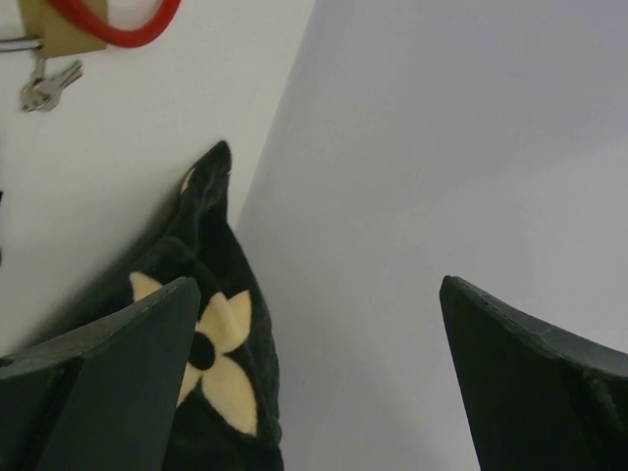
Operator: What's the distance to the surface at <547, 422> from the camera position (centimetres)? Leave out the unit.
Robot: 7.9
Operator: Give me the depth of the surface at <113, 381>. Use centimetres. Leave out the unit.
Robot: 9.0
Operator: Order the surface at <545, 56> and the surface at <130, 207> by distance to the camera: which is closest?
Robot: surface at <130, 207>
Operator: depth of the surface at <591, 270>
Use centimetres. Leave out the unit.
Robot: 57.6
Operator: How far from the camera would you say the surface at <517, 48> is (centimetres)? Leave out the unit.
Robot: 59.1
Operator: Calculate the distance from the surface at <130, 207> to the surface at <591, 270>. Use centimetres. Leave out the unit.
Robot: 59.0
